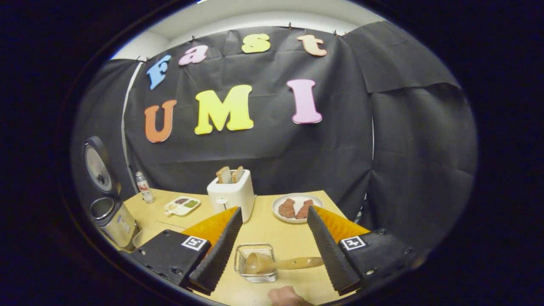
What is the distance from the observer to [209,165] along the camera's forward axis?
717 millimetres

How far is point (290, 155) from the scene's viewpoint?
2.357 ft

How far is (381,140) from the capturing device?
63.4cm

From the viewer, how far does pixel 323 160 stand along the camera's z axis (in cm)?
72.4

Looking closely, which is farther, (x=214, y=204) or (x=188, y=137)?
(x=188, y=137)

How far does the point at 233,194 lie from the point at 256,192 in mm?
368

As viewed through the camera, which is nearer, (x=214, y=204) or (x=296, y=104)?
(x=214, y=204)

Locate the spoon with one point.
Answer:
[280,263]

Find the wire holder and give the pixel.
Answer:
(255, 262)

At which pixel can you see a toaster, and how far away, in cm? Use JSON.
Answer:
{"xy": [231, 193], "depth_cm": 39.4}

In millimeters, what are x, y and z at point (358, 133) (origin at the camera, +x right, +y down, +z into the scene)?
(510, -154, 695)

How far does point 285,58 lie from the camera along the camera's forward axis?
25.77 inches

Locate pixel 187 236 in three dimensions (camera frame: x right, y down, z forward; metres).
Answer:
(-0.059, 0.063, 0.063)

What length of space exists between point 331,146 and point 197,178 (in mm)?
812

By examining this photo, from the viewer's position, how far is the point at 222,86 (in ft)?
2.246

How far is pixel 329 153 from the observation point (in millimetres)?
718

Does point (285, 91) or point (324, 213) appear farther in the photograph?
point (285, 91)

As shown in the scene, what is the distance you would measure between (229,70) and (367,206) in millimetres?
1437

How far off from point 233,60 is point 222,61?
74 mm

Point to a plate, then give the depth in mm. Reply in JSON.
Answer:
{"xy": [297, 207], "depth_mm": 506}

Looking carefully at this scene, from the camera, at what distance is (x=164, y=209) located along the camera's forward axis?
45.4 cm
